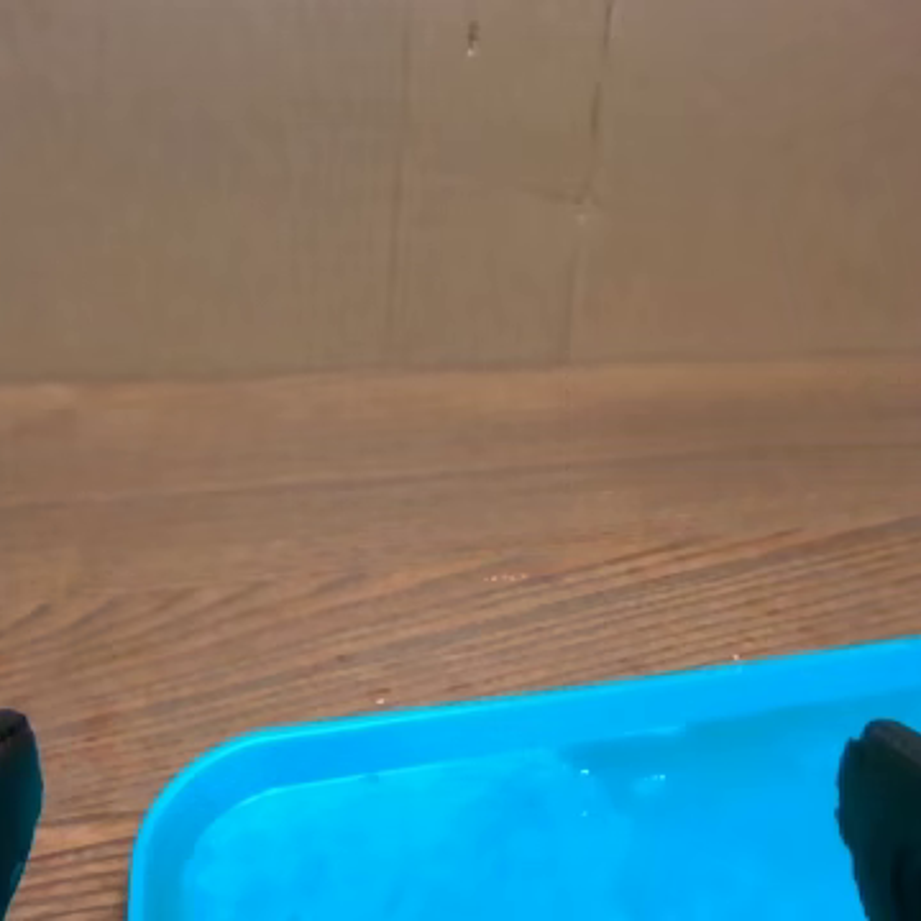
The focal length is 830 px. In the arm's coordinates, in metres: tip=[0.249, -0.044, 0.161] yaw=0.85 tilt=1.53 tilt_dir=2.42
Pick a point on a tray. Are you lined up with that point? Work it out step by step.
Tray: pixel (630, 796)
Spot straight below the gripper: below the picture
Gap right in the picture ≈ 0.085 m
Gap up in the picture ≈ 0.141 m
Picture right, in the arm's axes = (cos(yaw), sin(yaw)) = (cos(0.85), sin(0.85)) = (0.660, 0.751)
Picture up, in the arm's axes = (-sin(yaw), cos(yaw)) = (-0.751, 0.660)
Move = gap right · picture right + gap up · picture up = 0.085 · (0.660, 0.751) + 0.141 · (-0.751, 0.660) = (-0.050, 0.157) m
Target = tip + move = (0.249, -0.044) + (-0.050, 0.157) = (0.199, 0.113) m
Distance to move = √((-0.050)² + 0.157²) = 0.165 m
Lined up (within 0.02 m)? 0.165 ≥ 0.02, so no
